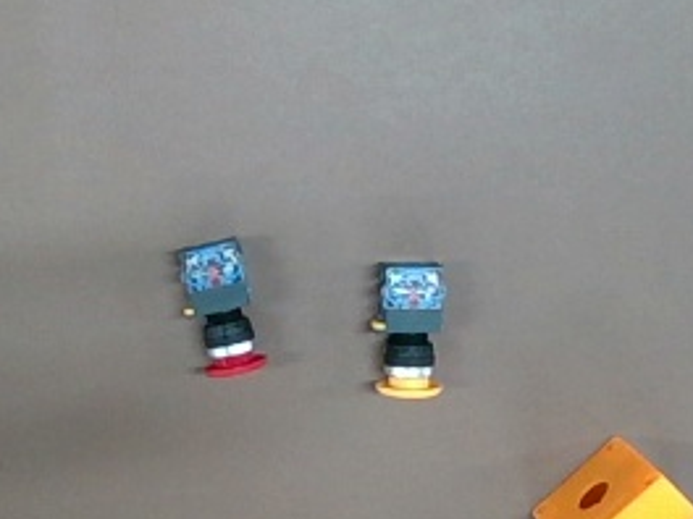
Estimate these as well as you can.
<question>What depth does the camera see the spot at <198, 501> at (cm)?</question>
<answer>61.3 cm</answer>
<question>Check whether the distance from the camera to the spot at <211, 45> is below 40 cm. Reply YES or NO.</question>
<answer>NO</answer>
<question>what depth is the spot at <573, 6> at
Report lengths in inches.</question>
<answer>23.4 in</answer>
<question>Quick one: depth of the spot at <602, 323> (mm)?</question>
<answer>619 mm</answer>
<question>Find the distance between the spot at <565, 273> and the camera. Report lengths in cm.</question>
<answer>61.3 cm</answer>
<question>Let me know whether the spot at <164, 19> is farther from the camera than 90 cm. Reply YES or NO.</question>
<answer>NO</answer>
